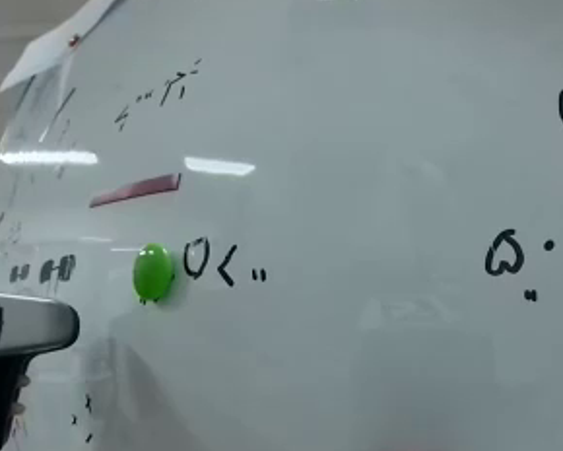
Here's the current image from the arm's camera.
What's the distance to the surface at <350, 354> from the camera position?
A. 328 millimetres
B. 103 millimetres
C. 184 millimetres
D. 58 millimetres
B. 103 millimetres
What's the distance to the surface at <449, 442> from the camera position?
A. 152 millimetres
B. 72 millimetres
B. 72 millimetres
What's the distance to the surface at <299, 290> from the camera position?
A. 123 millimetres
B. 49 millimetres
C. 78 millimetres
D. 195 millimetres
A. 123 millimetres
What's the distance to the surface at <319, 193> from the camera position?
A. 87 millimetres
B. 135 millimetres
B. 135 millimetres
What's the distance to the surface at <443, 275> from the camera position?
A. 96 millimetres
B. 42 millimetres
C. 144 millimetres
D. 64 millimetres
A. 96 millimetres
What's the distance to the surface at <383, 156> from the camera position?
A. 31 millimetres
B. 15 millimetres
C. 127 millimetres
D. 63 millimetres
C. 127 millimetres
